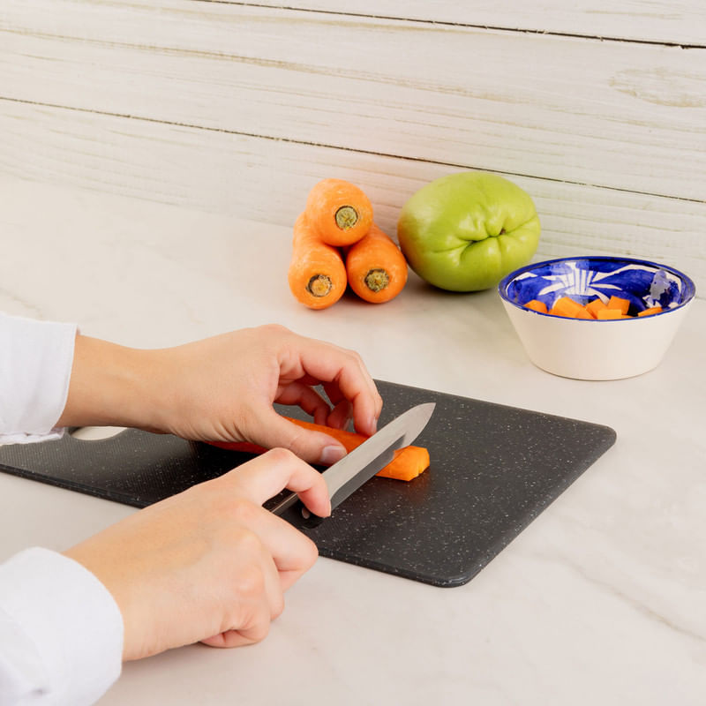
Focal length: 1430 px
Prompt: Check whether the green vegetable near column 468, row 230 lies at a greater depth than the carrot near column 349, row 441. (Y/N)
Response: Y.

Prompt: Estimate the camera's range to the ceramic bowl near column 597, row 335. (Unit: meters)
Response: 0.858 metres.

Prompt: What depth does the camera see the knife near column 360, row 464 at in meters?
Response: 0.738 metres.

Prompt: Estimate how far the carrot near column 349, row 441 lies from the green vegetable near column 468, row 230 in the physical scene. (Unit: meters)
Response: 0.228 metres.

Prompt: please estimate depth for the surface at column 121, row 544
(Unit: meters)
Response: 0.640 metres.

